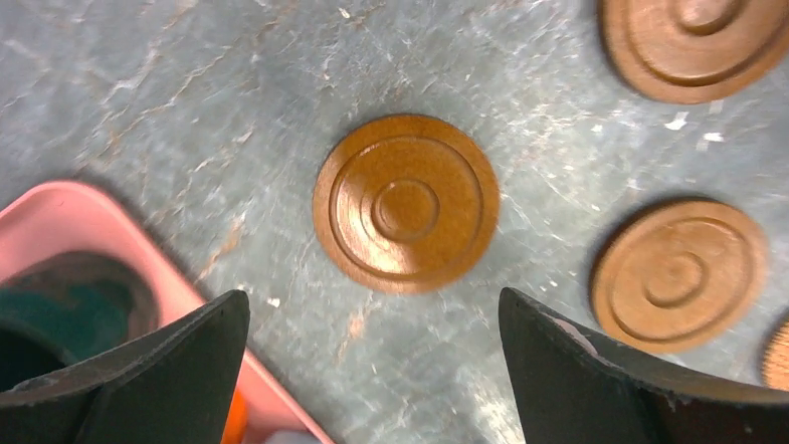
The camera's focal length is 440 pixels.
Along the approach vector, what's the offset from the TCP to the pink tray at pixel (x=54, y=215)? roughly 3.8 inches
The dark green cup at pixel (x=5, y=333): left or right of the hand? left
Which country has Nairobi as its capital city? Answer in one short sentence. Nairobi is the capital city of Kenya.
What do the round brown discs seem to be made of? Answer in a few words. Brown wood
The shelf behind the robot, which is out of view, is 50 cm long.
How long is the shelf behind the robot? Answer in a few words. 50 cm
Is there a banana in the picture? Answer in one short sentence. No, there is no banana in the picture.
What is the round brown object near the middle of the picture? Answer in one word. Coaster
